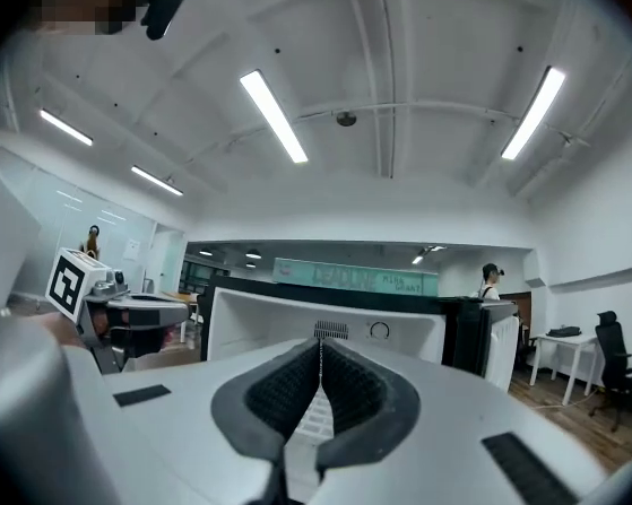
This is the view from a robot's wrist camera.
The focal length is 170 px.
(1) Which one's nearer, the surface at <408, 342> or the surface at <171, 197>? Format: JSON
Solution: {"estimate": "surface at <408, 342>"}
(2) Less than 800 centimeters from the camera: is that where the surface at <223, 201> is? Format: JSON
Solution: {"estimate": true}
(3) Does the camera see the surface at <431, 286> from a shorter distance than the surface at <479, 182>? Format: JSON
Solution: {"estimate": true}
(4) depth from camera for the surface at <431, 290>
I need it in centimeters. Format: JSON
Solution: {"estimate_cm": 21}
